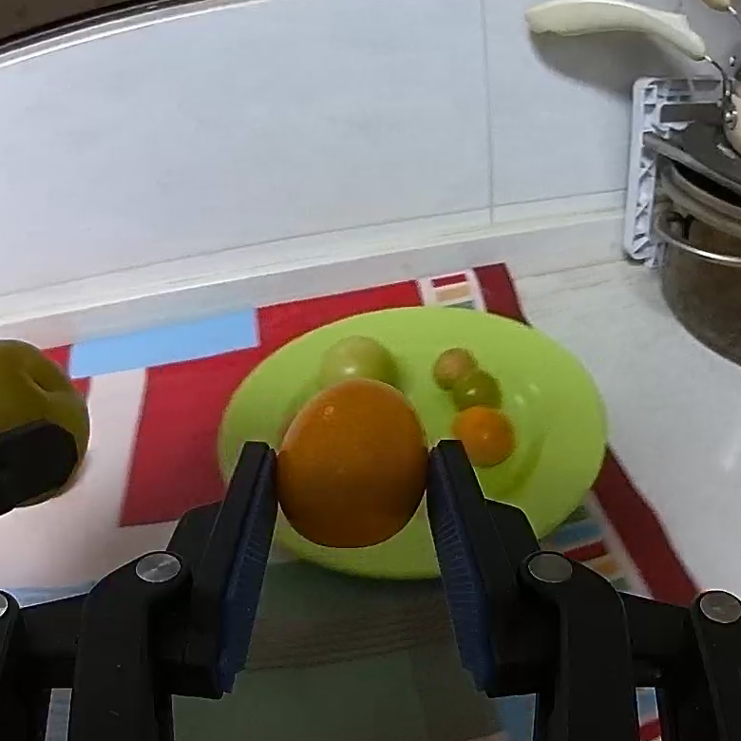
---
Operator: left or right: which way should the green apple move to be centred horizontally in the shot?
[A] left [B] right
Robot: B
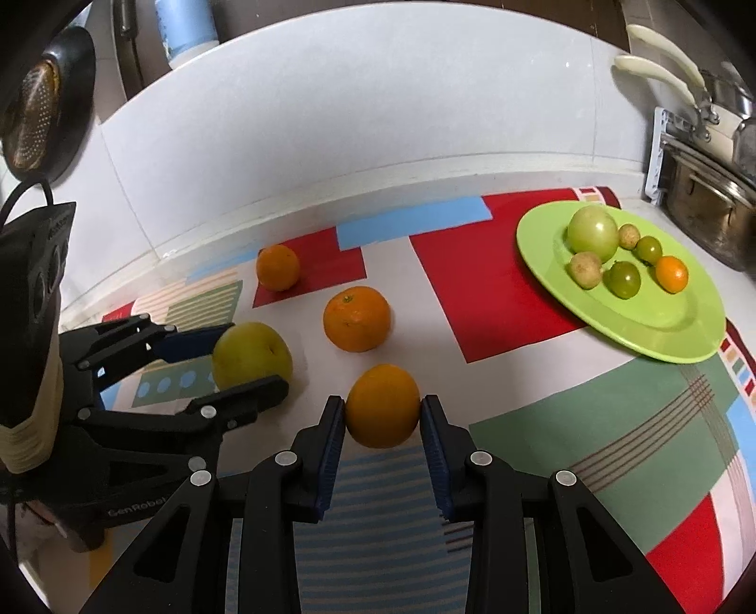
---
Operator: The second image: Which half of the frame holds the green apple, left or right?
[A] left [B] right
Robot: A
